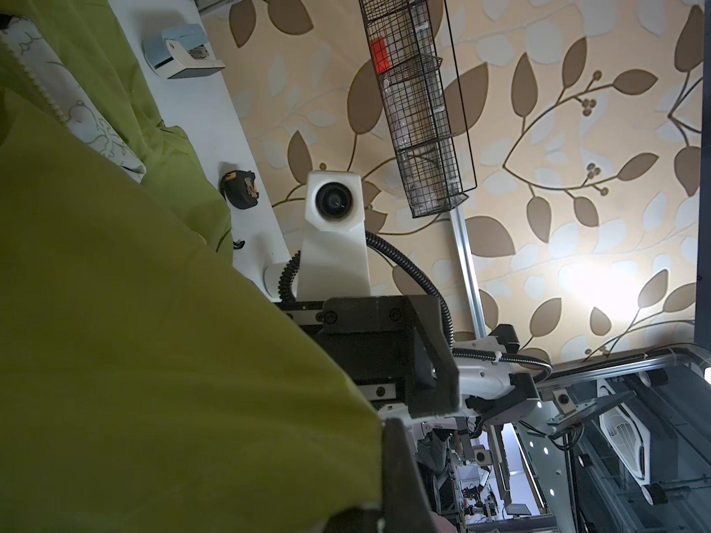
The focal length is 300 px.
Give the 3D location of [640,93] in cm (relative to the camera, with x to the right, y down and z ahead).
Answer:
(58.8, -33.3, 55.8)

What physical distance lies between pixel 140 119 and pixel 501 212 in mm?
667

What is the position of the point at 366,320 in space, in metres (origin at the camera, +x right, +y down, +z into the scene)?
(0.009, 0.035, 0.208)

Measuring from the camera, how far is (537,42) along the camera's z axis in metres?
0.566

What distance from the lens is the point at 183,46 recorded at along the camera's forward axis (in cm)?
47.8

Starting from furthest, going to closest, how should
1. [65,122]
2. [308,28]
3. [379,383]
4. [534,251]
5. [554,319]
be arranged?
[554,319] → [534,251] → [308,28] → [65,122] → [379,383]

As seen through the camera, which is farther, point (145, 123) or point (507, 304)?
point (507, 304)

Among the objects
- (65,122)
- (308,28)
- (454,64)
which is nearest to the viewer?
(65,122)

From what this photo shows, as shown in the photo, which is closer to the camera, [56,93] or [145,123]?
[56,93]

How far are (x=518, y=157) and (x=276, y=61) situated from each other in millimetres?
570

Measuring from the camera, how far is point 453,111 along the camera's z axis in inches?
24.54

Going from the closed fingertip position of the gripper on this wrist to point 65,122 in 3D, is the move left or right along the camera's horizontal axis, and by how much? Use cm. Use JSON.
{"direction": "left", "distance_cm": 21.8}

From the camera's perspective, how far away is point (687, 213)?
60.6 cm

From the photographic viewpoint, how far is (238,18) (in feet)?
2.159

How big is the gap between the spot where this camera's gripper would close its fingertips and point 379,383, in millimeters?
112

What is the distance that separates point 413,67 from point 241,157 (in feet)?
1.254

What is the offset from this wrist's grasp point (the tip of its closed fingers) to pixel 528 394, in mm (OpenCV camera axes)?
(211, 100, 261)

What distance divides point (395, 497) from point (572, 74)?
78.7cm

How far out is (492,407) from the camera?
0.402 m

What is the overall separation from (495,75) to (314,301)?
2.087ft

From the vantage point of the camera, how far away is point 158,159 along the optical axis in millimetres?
353

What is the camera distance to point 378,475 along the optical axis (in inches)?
2.90

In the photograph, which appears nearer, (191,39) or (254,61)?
(191,39)

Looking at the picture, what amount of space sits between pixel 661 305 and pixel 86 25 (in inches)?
44.82

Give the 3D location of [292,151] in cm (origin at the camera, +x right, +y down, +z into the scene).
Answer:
(-14.6, -25.7, 72.4)

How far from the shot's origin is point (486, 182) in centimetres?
66.0

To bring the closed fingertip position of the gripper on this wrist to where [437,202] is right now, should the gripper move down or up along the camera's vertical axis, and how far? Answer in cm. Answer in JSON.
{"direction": "up", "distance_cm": 16.9}
